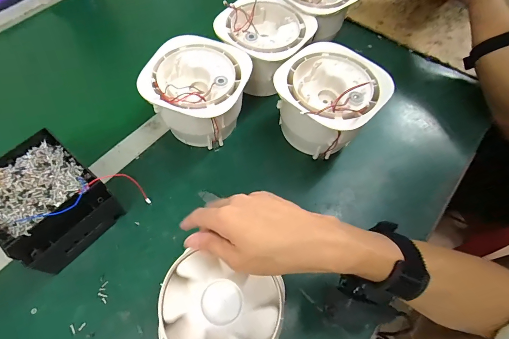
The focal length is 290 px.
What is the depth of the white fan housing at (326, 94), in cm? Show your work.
Edges: (367, 58), (288, 143)
True size: about 17.5 cm
Apparent size = sqrt((367 - 288)^2 + (143 - 58)^2) = 116 px
Depth = focal length * true size / apparent size = 290 * 17.5 / 116 = 43.8 cm
